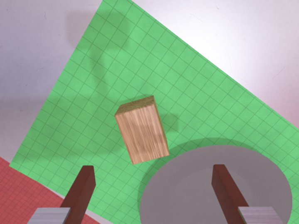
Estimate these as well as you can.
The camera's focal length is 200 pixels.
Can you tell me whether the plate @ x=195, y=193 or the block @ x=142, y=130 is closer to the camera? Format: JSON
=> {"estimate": "block"}
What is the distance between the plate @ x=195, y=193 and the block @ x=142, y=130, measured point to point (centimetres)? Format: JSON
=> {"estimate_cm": 15.4}
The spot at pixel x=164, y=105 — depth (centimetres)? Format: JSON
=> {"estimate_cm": 27.5}
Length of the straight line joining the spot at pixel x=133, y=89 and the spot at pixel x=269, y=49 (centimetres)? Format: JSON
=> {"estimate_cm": 18.2}
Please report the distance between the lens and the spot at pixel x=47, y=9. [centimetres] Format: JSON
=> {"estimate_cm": 24.2}
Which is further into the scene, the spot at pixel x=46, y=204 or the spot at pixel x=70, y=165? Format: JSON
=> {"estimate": "spot at pixel x=46, y=204"}
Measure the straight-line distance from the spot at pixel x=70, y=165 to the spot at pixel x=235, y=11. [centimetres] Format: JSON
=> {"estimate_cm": 31.0}
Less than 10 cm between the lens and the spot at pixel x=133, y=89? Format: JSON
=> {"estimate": false}
